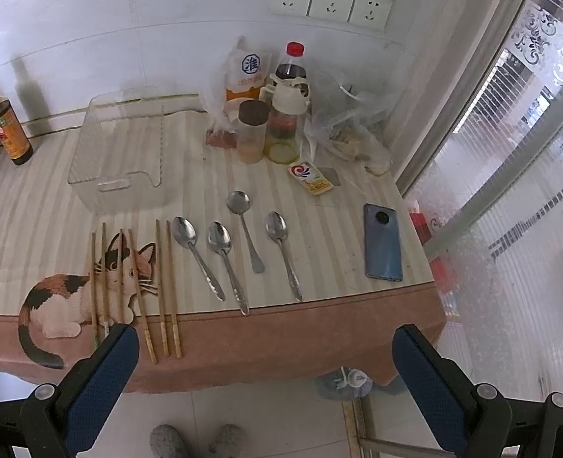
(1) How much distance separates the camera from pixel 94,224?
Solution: 454 mm.
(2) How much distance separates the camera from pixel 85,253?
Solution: 424 mm.
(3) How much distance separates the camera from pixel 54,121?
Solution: 537 mm.
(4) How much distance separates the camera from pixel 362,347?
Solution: 442 mm.
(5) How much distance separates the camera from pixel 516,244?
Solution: 464 mm.
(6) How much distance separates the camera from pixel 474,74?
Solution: 470 mm.
